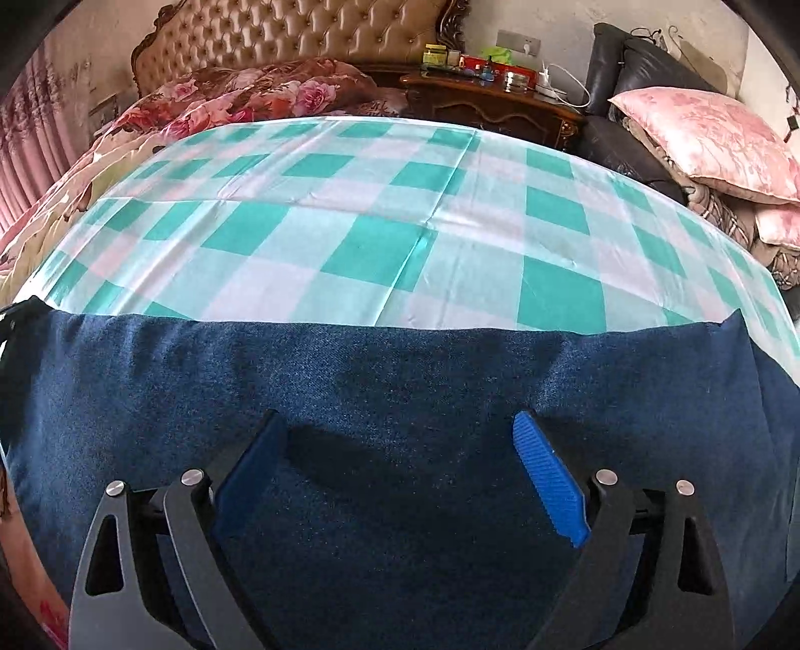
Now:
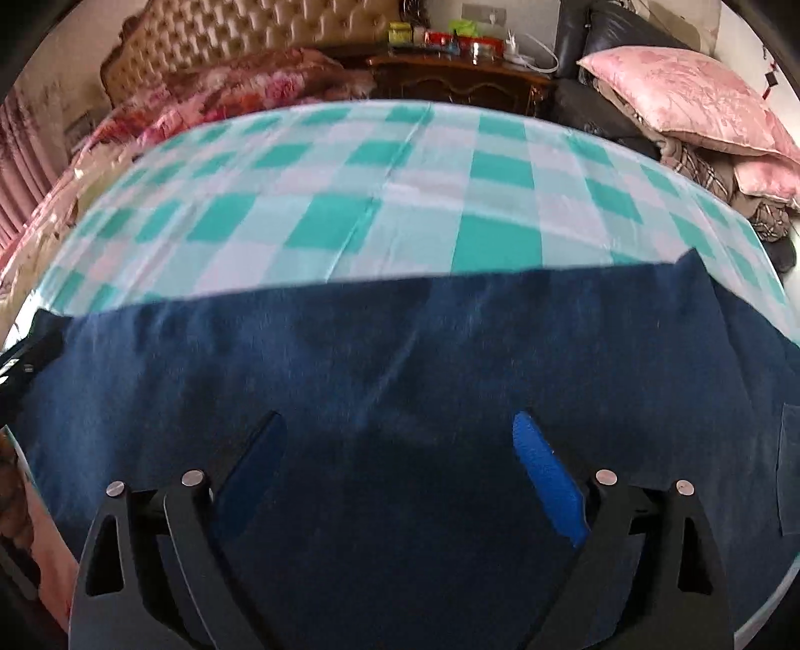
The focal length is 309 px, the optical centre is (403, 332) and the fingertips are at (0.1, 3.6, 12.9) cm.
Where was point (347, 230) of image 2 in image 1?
[400, 259]
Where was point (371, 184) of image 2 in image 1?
[422, 210]
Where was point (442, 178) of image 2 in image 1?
[497, 213]
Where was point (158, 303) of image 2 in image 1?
[168, 316]
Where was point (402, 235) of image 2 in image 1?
[461, 272]
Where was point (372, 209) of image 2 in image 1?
[426, 239]
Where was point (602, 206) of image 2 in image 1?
[650, 257]
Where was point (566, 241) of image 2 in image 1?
[624, 294]
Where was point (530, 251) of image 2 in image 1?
[592, 303]
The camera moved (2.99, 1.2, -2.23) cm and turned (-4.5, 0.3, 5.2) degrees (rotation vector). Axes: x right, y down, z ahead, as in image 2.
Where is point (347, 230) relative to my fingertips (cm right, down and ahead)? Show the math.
In image 1: (400, 259)
Lens distortion: small
Without the rotation = (400, 259) rotated by (4.5, -0.3, -5.2) degrees = (390, 234)
Shift in x = 390 − 347 = 43 px
Pixels from centre = 390 − 403 = -13 px
Depth = (focal length × move right − pixels from centre × move ahead) / shift = (309 × 2.99 − (-13) × (-2.23)) / 43 = (923.91 − 28.99) / 43 = 894.92 / 43 = 20.8 cm
Right of the camera ≈ -3.9 cm
Down from the camera ≈ -7.2 cm
Offset = (right, down, depth) − fingertips = (-3.9, -7.2, 20.8) − (0.1, 3.6, 12.9) = (-4.0, -10.8, 7.9) cm
Between the fingers? no
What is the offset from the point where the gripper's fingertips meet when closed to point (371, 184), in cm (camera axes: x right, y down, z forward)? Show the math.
In image 1: (422, 210)
Lens distortion: too large to triangulate
Depth ≈ 22.8 cm
Right of the camera ≈ -2.5 cm
Down from the camera ≈ -11.9 cm
Offset = (right, down, depth) − fingertips = (-2.5, -11.9, 22.8) − (0.1, 3.6, 12.9) = (-2.6, -15.5, 9.9) cm
Between the fingers? no
